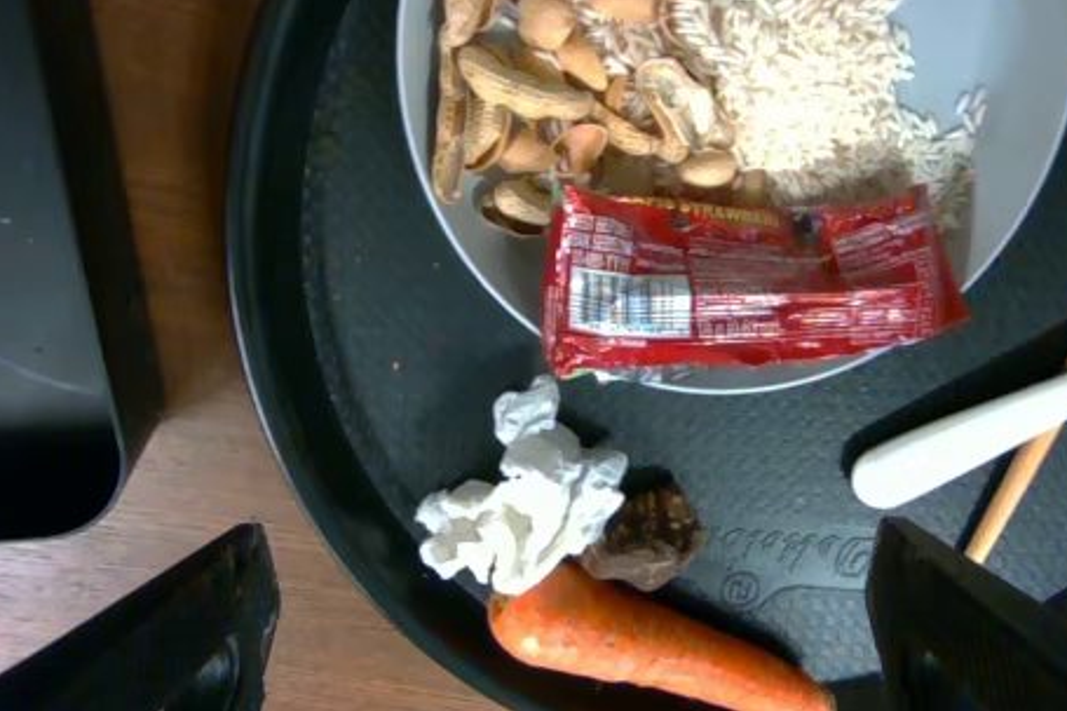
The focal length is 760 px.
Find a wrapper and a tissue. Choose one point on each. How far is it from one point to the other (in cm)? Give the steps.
Wrapper: at (739, 289), depth ≈ 19.8 cm
Tissue: at (519, 515), depth ≈ 22.7 cm
Gap across the image ≈ 9.0 cm
Depth gap = 22.7 − 19.8 = 2.9 cm
Total distance = √(gap across the image² + depth gap²) = √(9.0² + 2.9²) = 9.5 cm
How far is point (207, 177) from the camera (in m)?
0.224
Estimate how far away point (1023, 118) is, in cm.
22.1
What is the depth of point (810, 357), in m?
0.203
